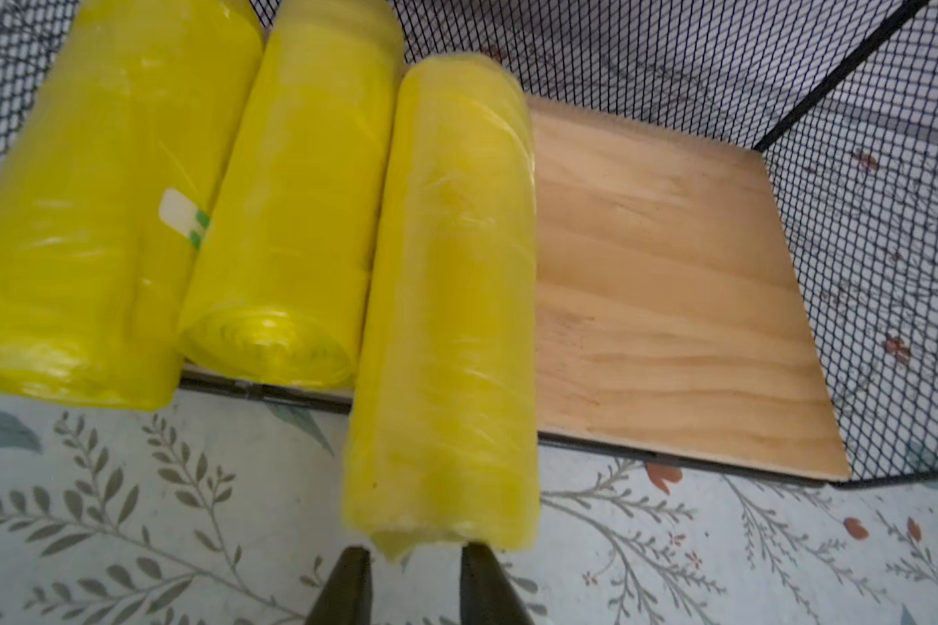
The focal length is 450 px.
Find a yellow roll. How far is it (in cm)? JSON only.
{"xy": [447, 304], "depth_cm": 10.6}
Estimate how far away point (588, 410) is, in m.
0.150
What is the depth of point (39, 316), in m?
0.095
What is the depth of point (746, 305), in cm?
18.2
